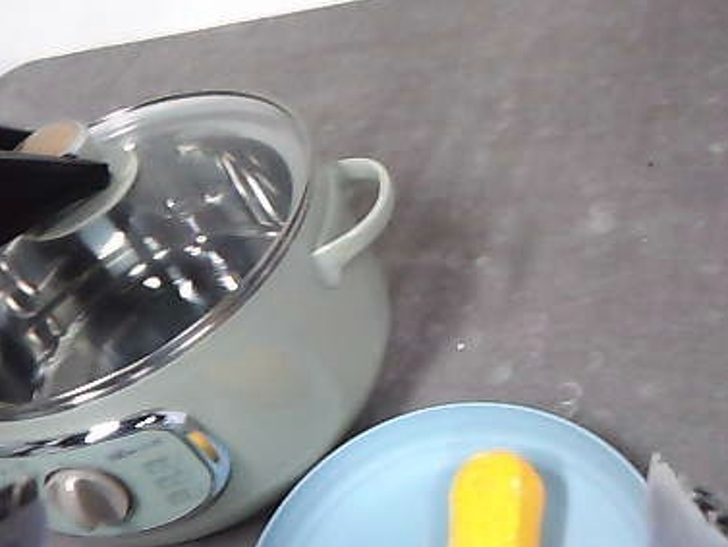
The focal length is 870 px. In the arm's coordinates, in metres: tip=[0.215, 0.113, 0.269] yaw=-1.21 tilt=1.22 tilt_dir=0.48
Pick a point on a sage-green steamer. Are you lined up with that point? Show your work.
Sage-green steamer: at (282, 358)
Where the gripper would land, going straight down: below the image
Gap right in the image ≈ -0.085 m
Gap up in the image ≈ 0.212 m
Image right, in the arm's axes = (cos(yaw), sin(yaw)) = (cos(-1.21), sin(-1.21)) = (0.353, -0.936)
Image up, in the arm's axes = (-sin(yaw), cos(yaw)) = (0.936, 0.353)
Move = gap right × image right + gap up × image up = -0.085 × (0.353, -0.936) + 0.212 × (0.936, 0.353) = (0.168, 0.154) m
Goal = tip + move = (0.215, 0.113) + (0.168, 0.154) = (0.383, 0.267) m
Distance to move = √(0.168² + 0.154²) = 0.228 m
Lined up (within 0.02 m)? 0.228 ≥ 0.02, so no
